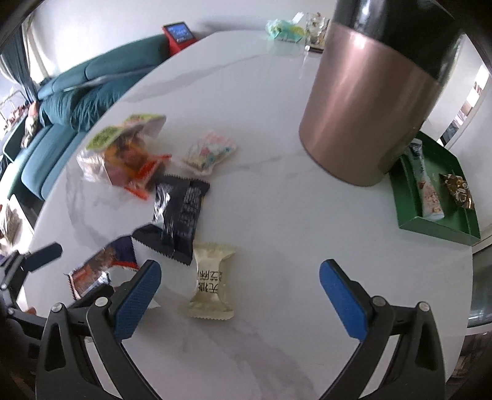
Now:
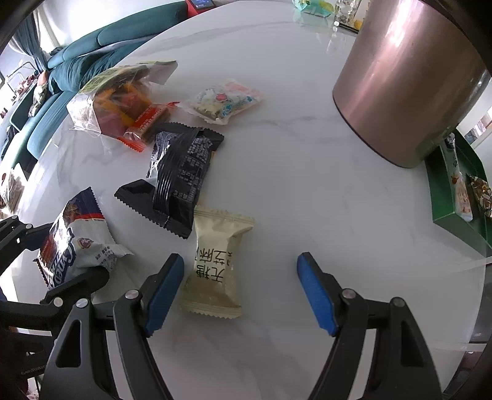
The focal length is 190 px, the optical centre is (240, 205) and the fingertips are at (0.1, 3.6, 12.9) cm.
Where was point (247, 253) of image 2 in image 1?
[234, 272]
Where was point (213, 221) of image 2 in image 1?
[207, 251]
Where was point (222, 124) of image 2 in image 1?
[207, 174]
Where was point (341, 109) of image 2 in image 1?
[305, 144]
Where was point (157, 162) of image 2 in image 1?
[162, 210]
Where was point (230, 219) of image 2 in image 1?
[219, 248]
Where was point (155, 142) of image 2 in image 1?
[156, 192]
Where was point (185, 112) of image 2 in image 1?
[177, 166]
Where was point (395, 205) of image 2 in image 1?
[358, 220]
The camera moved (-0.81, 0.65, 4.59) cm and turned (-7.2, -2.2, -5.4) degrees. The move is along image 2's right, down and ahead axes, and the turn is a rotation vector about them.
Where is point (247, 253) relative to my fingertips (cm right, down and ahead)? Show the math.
Match in image 1: (234, 272)
Lens distortion: small
Corrected for the turn = (234, 272) rotated by (7.2, 2.2, 5.4) degrees = (236, 246)
Shift in x = 236 - 247 = -11 px
Pixels from centre = 236 - 240 = -4 px
Depth = (focal length × move right - pixels from centre × move ahead) / shift = (190 × (-0.81) - (-4) × 4.59) / (-11) = (-153.9 - (-18.36)) / (-11) = -135.54 / (-11) = 12.3 cm
Right of the camera = (x - centre x) × depth / focal length = (247 - 240) × 12.3 / 190 = 0.5 cm
Down from the camera = (y - centre y) × depth / focal length = (253 - 205) × 12.3 / 190 = 3.1 cm
From the fingertips = (right, down, depth) - fingertips = (0.5, 3.1, 12.3) - (0.1, 3.6, 12.9) = (0.4, -0.5, -0.6) cm
If I closed now, would that point be between the fingertips? yes
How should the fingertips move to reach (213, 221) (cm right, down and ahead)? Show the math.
Match in image 1: (207, 251)
Lens distortion: small
Corrected for the turn = (207, 251) rotated by (7.2, 2.2, 5.4) degrees = (212, 223)
Shift in y = 223 - 221 = 2 px, too small to triangulate
Depth by eye ≈ 11.2 cm
Right of the camera = (x - centre x) × depth / focal length = (213 - 240) × 11.2 / 190 = -1.6 cm
Down from the camera = (y - centre y) × depth / focal length = (221 - 205) × 11.2 / 190 = 0.9 cm
From the fingertips = (right, down, depth) - fingertips = (-1.6, 0.9, 11.2) - (0.1, 3.6, 12.9) = (-1.7, -2.7, -1.7) cm
If I closed now, would that point be between the fingertips? no
